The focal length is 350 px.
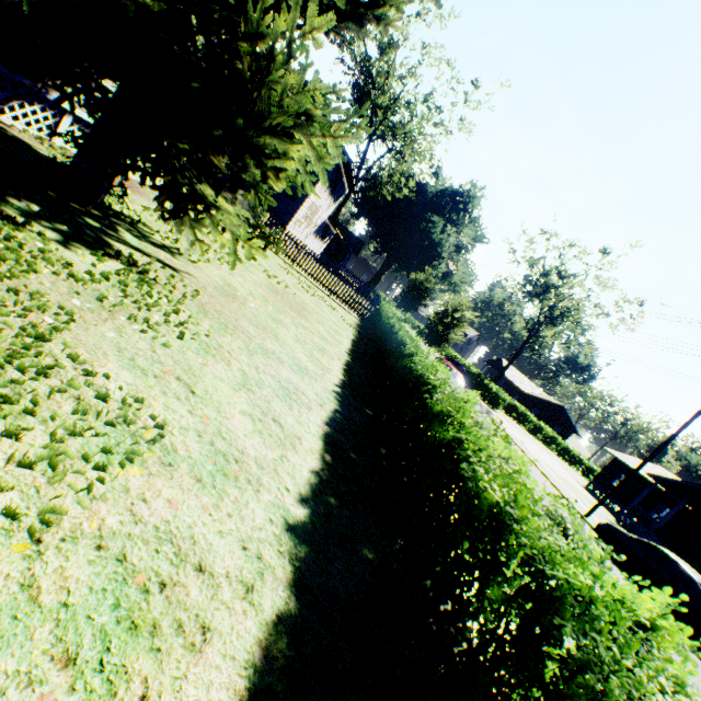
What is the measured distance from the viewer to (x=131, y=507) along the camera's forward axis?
254cm

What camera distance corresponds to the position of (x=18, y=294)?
11.6 feet

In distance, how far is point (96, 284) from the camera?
4742 millimetres

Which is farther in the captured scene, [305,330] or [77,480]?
[305,330]

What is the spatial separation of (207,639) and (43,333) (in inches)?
116

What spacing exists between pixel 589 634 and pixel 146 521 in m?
2.82

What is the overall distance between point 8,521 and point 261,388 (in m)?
3.55

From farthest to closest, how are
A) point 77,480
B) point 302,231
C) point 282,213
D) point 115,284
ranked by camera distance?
point 302,231, point 282,213, point 115,284, point 77,480

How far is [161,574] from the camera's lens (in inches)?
90.6

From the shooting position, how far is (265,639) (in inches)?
94.7

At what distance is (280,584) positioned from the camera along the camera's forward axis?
9.31ft

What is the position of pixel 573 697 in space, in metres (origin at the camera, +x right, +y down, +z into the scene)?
(1.05, 1.63, 1.65)

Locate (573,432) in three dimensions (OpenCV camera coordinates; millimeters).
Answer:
(37620, 13772, 59156)

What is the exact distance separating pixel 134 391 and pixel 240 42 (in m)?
4.93

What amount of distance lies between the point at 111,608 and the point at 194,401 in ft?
7.54

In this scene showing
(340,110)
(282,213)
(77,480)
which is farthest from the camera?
(282,213)

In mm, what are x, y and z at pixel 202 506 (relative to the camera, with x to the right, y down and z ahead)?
(-1245, 1309, 2939)

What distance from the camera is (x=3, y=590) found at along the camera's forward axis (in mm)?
1751

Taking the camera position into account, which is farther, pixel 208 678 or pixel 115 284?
pixel 115 284

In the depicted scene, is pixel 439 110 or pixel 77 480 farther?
pixel 439 110

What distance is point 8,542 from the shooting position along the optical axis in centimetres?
191

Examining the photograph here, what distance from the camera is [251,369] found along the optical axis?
5.79 m

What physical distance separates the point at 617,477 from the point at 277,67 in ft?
150
